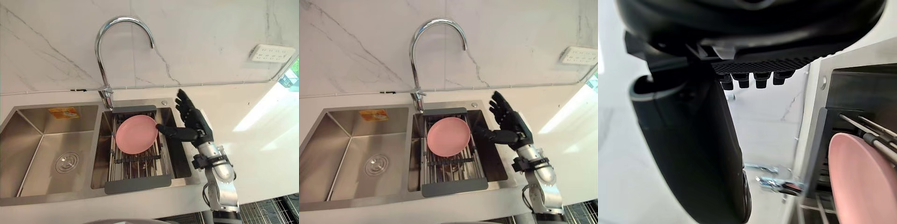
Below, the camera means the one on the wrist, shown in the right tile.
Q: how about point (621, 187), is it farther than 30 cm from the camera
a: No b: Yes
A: b
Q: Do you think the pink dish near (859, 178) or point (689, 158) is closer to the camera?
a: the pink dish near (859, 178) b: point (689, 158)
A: b
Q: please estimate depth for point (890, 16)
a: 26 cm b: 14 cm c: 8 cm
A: b
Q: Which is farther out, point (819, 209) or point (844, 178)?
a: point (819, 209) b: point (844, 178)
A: a
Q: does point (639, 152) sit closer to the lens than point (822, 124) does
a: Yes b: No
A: b
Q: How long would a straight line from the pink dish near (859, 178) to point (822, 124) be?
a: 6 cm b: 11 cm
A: b
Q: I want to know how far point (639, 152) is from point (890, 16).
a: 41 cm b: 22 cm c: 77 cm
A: c
